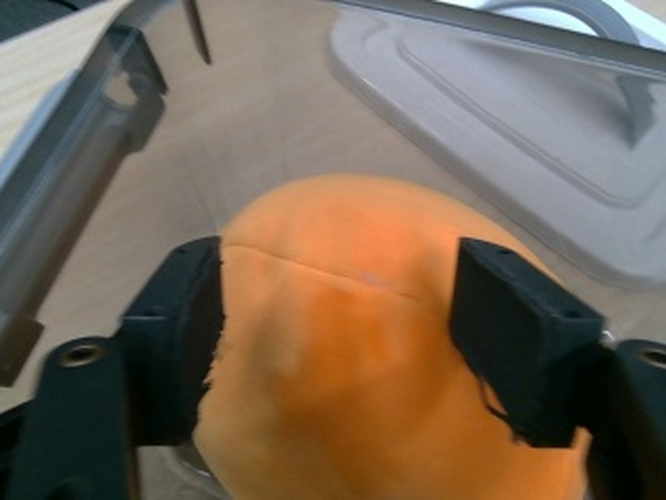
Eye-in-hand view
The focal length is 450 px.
Q: What's the distance from my viewpoint to point (629,51)? Reply in plain English.
A: About 12 cm.
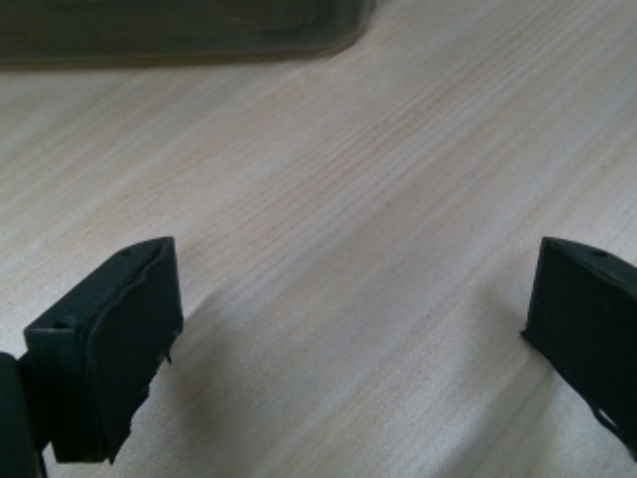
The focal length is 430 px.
Q: What's the distance from my viewpoint to point (58,273)? Reply in plain English.
A: About 11 cm.
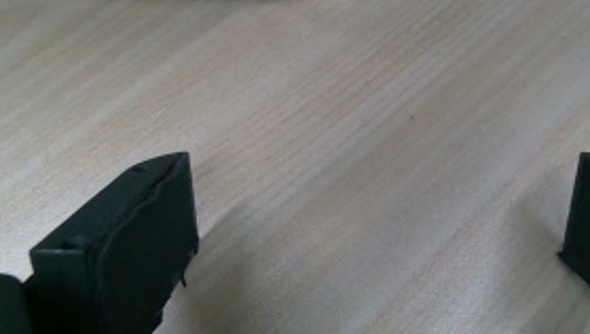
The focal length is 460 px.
Q: What's the distance from my viewpoint to point (37,70)? Reply in plain English.
A: About 13 cm.
